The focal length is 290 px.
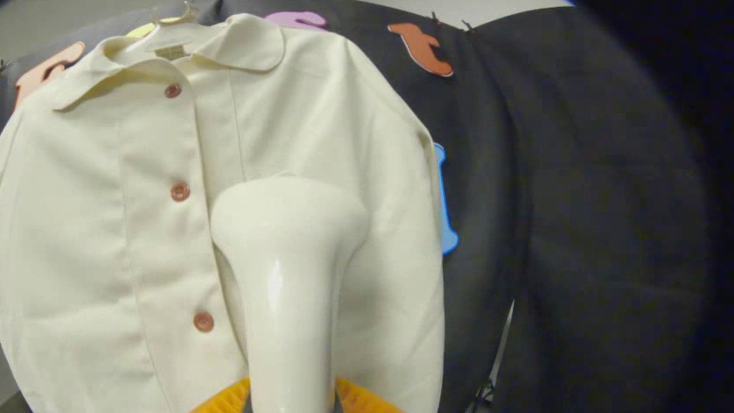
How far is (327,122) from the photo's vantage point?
223mm

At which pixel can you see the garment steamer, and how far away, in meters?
[289,316], 0.096 meters

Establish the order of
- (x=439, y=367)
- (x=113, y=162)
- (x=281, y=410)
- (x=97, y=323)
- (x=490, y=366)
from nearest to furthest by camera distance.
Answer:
(x=281, y=410) < (x=97, y=323) < (x=113, y=162) < (x=439, y=367) < (x=490, y=366)

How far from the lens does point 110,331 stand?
114 millimetres

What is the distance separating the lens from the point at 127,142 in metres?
0.152

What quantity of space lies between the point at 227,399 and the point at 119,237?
138 mm

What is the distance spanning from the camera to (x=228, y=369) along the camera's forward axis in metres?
0.135

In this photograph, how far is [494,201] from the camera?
73.9cm

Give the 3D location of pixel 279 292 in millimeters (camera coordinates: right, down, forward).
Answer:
(-32, 37, 99)

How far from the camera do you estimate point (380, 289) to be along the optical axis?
20.4 cm

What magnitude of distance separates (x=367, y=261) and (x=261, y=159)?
114mm

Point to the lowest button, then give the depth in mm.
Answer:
[203, 322], 143 mm

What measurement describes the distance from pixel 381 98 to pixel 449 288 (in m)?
0.544

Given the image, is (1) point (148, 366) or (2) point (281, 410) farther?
(1) point (148, 366)

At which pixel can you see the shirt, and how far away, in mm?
(149, 220), 147 mm

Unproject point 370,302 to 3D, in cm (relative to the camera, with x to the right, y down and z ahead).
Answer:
(0.5, 7.9, 19.8)

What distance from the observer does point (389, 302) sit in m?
0.205

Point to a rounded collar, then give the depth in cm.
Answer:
[219,49], 19.6 cm

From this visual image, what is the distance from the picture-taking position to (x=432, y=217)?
0.244m

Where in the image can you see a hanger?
(174,17)

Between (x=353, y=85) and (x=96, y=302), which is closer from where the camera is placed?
(x=96, y=302)

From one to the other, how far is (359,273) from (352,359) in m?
0.073

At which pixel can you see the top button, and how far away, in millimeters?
[173,91], 174 millimeters
